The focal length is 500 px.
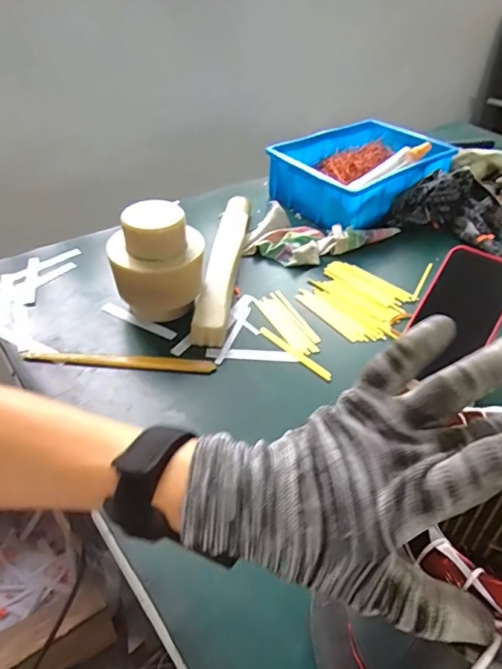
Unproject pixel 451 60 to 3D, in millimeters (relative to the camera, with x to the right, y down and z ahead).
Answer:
(639, -871, 1600)

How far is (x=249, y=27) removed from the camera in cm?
139.5

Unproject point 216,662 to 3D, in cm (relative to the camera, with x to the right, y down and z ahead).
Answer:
(-2.4, 22.8, 34.9)

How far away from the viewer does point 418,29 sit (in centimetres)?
153.5

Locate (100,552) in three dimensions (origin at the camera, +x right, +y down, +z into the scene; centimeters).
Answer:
(-22.4, 32.5, 74.9)

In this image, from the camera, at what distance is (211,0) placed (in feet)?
4.113

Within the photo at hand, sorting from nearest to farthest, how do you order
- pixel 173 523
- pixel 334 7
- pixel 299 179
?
pixel 173 523
pixel 299 179
pixel 334 7

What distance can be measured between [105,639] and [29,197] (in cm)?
117.5

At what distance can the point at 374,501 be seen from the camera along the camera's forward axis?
0.736 feet

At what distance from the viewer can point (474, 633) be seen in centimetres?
21.4

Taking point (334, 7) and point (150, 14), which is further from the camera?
point (334, 7)

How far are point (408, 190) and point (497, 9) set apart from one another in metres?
1.234

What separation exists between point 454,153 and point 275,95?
905 mm

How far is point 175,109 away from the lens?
5.023 feet

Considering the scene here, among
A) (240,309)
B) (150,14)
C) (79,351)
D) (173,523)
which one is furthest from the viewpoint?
(150,14)

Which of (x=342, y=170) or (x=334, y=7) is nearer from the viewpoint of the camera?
(x=342, y=170)

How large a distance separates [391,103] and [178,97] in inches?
27.94

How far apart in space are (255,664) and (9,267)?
566mm

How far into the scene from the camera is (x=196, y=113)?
5.173 ft

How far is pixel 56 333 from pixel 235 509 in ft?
1.406

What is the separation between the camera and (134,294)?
57.4 cm

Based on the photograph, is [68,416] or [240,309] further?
[240,309]

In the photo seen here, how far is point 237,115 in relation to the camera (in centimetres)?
162.8
